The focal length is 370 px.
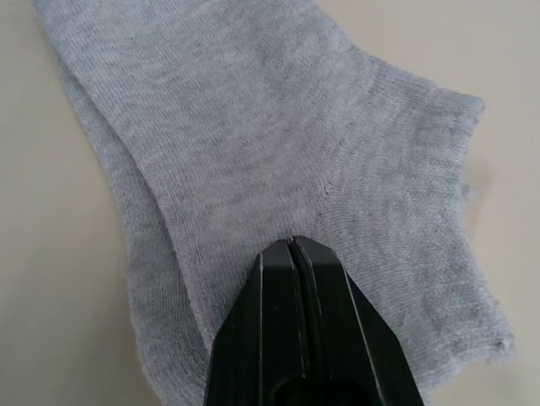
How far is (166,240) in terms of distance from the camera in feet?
0.312

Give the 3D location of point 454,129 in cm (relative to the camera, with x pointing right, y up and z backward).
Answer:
(5.3, 2.1, -10.7)

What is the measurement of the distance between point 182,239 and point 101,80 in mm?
59

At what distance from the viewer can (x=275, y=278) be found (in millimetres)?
70

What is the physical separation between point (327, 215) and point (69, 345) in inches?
2.77

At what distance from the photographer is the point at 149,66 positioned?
0.118 metres

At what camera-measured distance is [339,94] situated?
0.113 metres

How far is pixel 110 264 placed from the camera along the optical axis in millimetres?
95

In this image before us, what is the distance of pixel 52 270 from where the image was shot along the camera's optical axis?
95mm

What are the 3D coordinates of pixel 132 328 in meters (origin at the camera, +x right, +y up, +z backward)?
(-0.033, -0.030, -0.088)

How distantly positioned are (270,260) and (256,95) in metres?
0.057

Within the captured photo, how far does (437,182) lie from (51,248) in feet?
0.345

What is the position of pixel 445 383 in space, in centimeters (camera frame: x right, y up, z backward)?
(3.8, -3.9, -8.0)

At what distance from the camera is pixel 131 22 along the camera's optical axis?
0.403 feet

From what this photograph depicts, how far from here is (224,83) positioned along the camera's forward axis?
116 mm

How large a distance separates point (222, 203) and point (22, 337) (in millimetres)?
60

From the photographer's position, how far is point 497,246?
0.088 metres

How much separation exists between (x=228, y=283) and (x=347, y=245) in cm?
3.2
